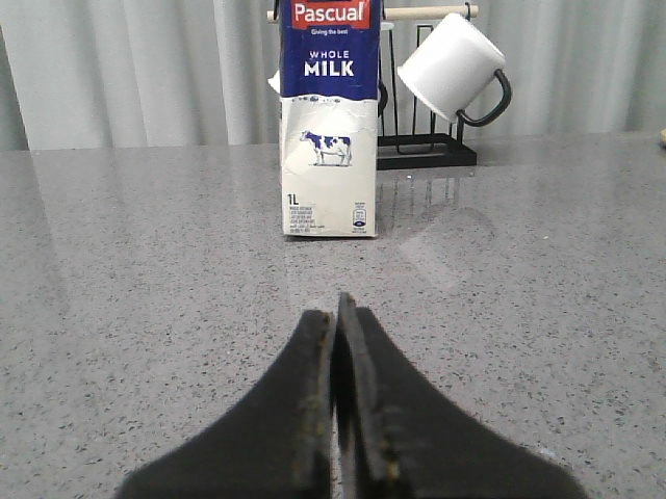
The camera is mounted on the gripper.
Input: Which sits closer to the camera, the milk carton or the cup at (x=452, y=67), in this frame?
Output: The milk carton.
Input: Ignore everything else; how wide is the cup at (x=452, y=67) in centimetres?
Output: 11 centimeters.
